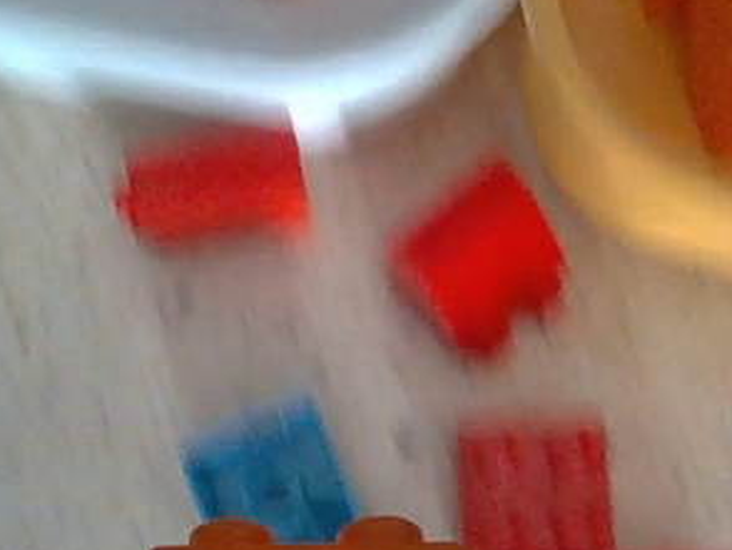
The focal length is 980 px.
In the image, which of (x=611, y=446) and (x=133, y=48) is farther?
(x=611, y=446)

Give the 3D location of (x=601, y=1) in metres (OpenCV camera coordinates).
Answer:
(0.058, -0.068, 0.250)

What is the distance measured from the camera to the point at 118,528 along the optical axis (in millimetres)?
225

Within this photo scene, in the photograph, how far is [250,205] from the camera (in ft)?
0.703

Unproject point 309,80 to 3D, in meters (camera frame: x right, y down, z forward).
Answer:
(-0.011, -0.036, 0.183)

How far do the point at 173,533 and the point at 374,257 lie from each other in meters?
0.082

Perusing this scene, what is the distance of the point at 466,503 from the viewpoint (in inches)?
8.21

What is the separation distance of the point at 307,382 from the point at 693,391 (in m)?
0.091

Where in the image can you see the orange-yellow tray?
[573,145]

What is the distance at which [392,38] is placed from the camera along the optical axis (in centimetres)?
18.4

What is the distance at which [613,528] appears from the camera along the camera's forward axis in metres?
0.225

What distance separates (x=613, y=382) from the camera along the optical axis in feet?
0.767

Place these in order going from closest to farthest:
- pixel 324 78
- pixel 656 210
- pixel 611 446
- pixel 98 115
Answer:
pixel 324 78 → pixel 656 210 → pixel 611 446 → pixel 98 115

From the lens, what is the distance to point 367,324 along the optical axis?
237 mm

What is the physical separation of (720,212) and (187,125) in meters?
0.132

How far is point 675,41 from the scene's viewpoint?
24.7cm

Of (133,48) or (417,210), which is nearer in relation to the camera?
(133,48)
